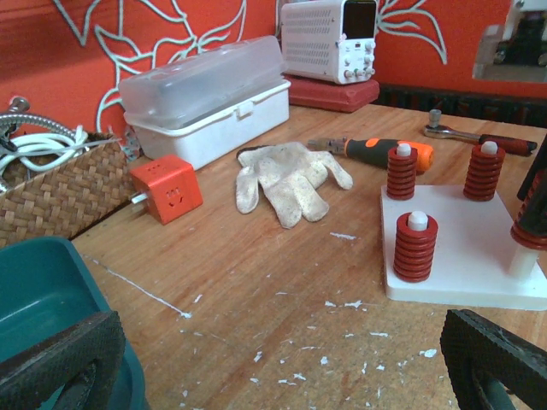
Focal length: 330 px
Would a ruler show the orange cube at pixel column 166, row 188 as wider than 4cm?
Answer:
Yes.
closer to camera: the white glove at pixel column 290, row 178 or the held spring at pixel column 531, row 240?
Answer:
held spring
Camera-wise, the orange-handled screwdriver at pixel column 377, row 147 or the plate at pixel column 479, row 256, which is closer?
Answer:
plate
